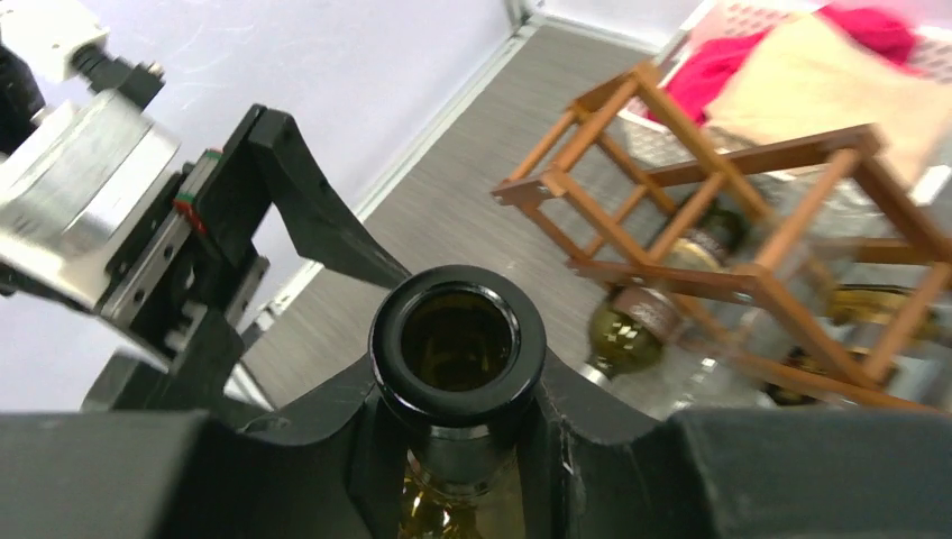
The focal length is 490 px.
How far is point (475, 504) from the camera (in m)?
0.138
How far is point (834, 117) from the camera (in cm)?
45.4
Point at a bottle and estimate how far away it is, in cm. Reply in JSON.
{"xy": [457, 334], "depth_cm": 11.0}
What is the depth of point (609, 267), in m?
0.415
